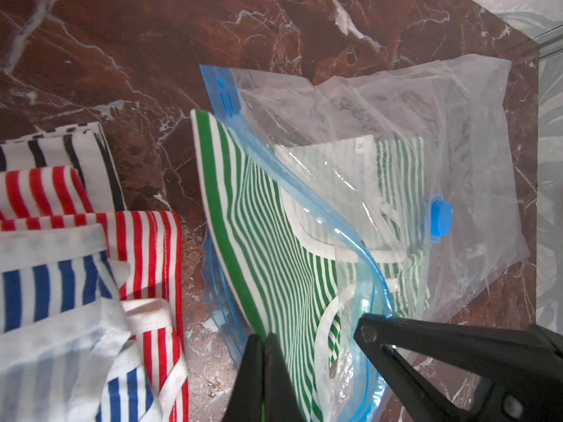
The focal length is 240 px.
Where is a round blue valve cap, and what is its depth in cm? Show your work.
Location: (440, 218)
Edges: (438, 241), (442, 200)
Size in pixels = √((442 - 438)² + (241 - 200)²) = 41 px
Physical size ≈ 4.3 cm
Distance = focal length × physical size / size in pixels = 240 × 4.3 / 41 = 25.2 cm
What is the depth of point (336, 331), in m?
0.22
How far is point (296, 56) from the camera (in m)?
0.22
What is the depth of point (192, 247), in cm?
18.5
